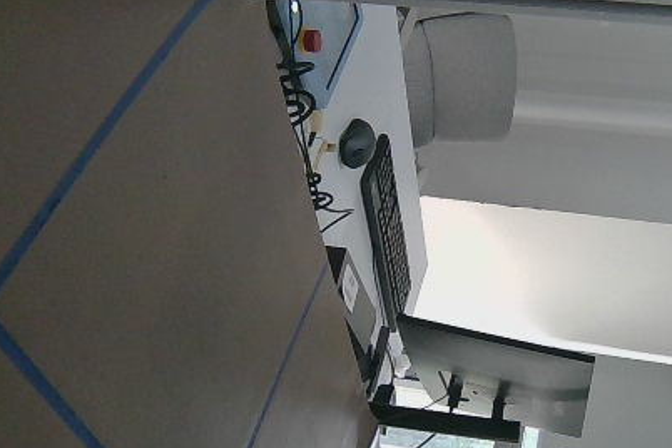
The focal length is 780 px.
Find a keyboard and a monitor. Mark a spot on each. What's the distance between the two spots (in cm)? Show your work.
Keyboard: at (378, 181), depth ≈ 143.8 cm
Monitor: at (498, 378), depth ≈ 133.0 cm
Offset across the image ≈ 41.4 cm
Depth offset = 143.8 - 133.0 = 10.8 cm
Distance = sqrt(offset across the image^2 + depth offset^2) = sqrt(41.4^2 + 10.8^2) = 42.8 cm
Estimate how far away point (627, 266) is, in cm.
268.2
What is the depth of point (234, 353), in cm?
75.2
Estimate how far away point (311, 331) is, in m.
0.950
